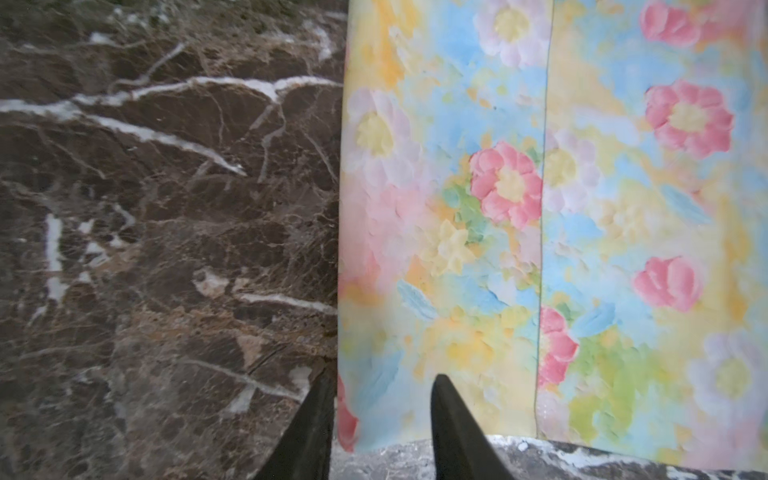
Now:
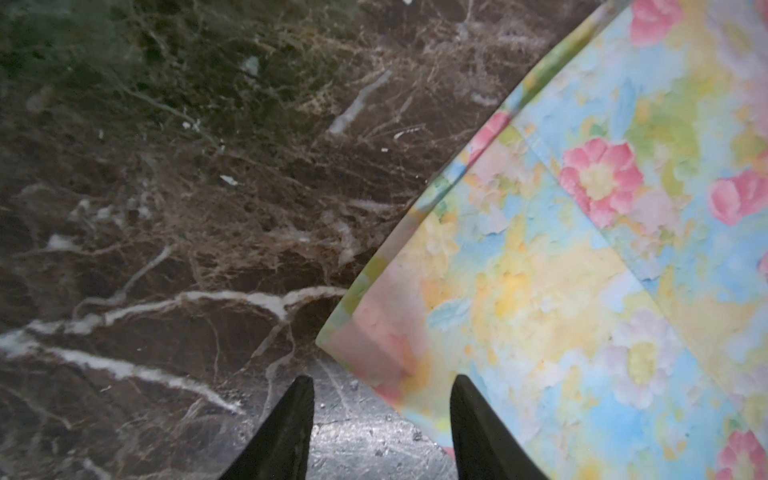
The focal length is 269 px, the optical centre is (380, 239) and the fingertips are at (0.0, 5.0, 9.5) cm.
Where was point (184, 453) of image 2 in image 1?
[195, 204]
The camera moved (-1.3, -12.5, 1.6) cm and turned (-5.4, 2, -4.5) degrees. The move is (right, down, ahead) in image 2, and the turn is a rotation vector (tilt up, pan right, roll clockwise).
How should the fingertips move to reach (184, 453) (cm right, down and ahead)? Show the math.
Same point in image 1: (195, 204)
Lens distortion: small
With the camera's turn undone = (195, 204) rotated by (5.4, -2, 4.5) degrees = (181, 161)
Disparity in y = 161 − 453 = -292 px
Pixels from centre = 161 − 239 = -78 px
Depth = (focal length × move down − pixels from centre × move ahead) ÷ disparity = (269 × (-12.5) − (-78) × 1.6) ÷ (-292) = (-3362.5 − (-124.8)) ÷ (-292) = -3237.7 ÷ (-292) = 11.1 cm
Right of the camera ≈ -8.1 cm
Down from the camera ≈ 8.3 cm
From the fingertips = (right, down, depth) − fingertips = (-8.1, 8.3, 11.1) − (0.0, 5.0, 9.5) = (-8.1, 3.3, 1.6) cm
If I closed now, would that point be between the fingertips? no
